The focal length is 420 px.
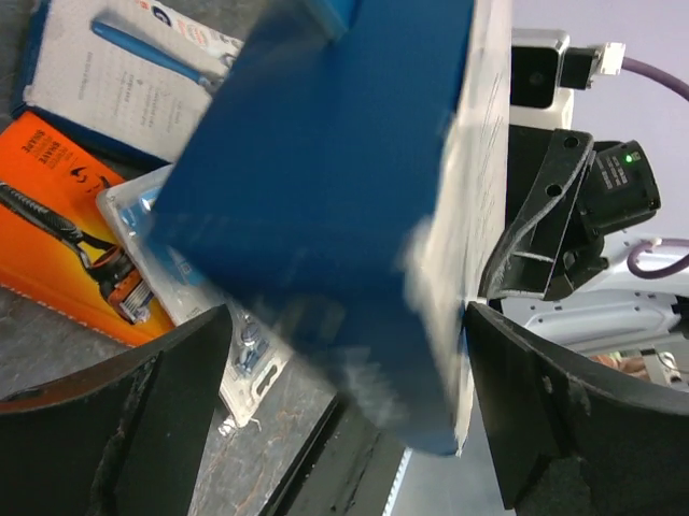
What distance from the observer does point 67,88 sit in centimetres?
26.9

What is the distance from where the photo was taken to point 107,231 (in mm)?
276

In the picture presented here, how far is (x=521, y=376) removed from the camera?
0.098 meters

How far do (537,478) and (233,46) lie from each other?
494 mm

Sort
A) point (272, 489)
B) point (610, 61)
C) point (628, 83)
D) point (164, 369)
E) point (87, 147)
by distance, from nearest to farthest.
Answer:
point (164, 369) → point (610, 61) → point (87, 147) → point (272, 489) → point (628, 83)

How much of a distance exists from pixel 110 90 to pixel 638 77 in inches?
29.16

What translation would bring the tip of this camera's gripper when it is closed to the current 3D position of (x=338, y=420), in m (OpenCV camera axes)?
(-0.011, 0.154, 0.300)

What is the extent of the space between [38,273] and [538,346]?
260 mm

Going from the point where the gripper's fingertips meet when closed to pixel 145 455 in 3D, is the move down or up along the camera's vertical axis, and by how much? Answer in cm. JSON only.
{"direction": "down", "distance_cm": 2.2}

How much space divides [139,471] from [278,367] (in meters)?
0.298

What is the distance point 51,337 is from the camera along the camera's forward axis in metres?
0.251

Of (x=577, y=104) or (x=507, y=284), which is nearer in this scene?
(x=507, y=284)

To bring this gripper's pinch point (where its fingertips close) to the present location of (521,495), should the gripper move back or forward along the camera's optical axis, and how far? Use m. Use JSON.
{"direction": "back", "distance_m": 0.050}

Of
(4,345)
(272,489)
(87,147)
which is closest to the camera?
(4,345)

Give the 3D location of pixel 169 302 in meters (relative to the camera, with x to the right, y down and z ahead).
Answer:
(-0.123, 0.029, 0.286)

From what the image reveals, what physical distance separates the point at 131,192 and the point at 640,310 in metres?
0.539

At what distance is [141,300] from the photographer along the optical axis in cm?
28.4

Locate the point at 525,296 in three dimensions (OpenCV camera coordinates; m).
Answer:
(0.103, 0.021, 0.247)

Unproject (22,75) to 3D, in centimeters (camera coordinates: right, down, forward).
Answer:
(-20.6, -11.6, 26.2)

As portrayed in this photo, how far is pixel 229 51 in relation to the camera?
451 millimetres

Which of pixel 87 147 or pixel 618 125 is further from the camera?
pixel 618 125

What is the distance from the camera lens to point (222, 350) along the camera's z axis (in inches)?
5.47

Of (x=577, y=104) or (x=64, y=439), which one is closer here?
(x=64, y=439)

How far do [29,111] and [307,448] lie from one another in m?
0.344

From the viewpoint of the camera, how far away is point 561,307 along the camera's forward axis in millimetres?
522

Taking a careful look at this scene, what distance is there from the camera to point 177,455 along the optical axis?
0.103 m

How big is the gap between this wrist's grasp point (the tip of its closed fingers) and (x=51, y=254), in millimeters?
200
